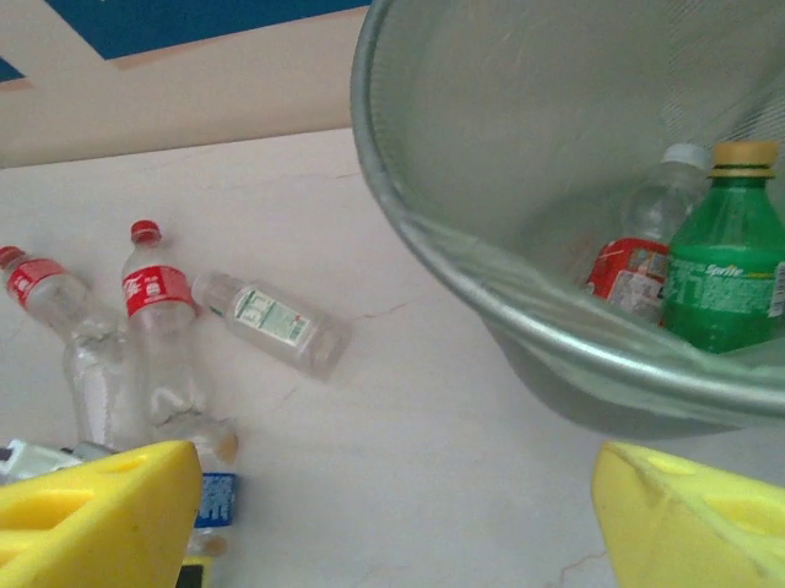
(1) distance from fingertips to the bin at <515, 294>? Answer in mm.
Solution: 60 mm
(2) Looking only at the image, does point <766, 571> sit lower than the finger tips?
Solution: yes
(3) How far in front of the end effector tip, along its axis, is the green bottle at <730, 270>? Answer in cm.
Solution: 17.1 cm
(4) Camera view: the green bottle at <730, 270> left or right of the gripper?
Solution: right
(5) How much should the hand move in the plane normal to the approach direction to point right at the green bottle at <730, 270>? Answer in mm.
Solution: right by 182 mm / down by 33 mm
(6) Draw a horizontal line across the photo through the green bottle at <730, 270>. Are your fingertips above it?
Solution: no
